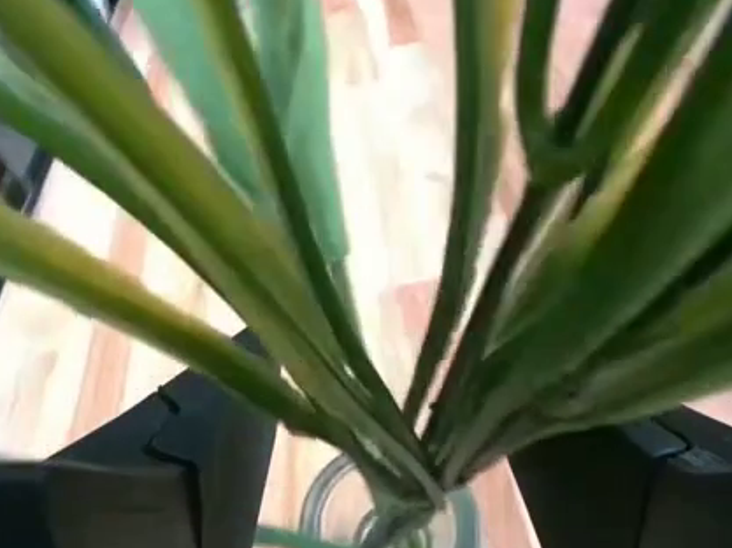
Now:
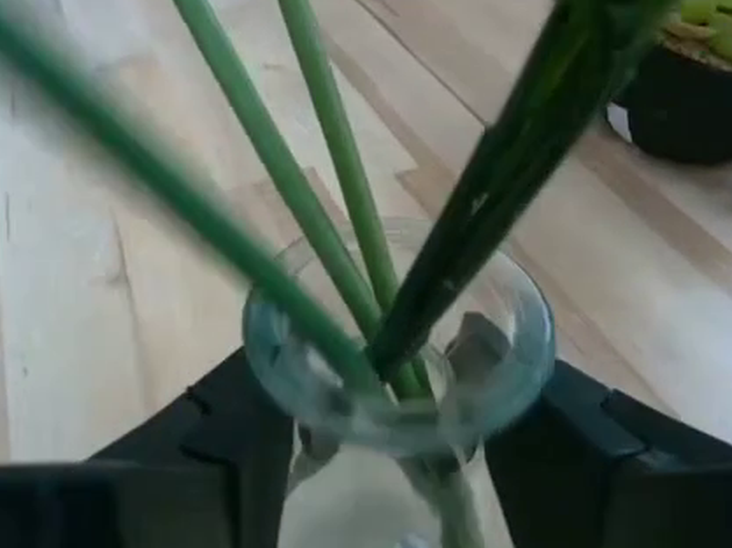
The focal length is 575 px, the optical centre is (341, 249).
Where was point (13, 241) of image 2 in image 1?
[221, 311]
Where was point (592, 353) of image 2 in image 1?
hidden
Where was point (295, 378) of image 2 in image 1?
moved
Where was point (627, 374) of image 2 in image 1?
hidden
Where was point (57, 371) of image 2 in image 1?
hidden
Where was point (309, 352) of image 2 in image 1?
moved
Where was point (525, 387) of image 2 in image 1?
on the gripper
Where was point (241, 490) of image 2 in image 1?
on the gripper
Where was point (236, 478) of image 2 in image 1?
on the gripper
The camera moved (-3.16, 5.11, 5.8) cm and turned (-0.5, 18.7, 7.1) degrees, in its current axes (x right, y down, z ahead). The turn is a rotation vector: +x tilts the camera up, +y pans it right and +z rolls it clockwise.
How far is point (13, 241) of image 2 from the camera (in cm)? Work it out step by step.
Match in image 1: (221, 311)
Lens distortion: small
Corrected for the turn = (221, 311) rotated by (0.5, -18.7, -7.1) degrees = (13, 343)
Parallax in y = 343 - 241 = 102 px
Pixels from centre = 343 - 249 = 94 px
Depth = (focal length * move down - pixels from centre * move ahead) / parallax = (575 * 5.11 - 94 * 5.8) / 102 = (2938.25 - 545.2) / 102 = 2393.05 / 102 = 23.5 cm
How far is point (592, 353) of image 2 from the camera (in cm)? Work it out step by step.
Match in image 1: hidden, so can't triangulate
Estimated depth: about 19.8 cm
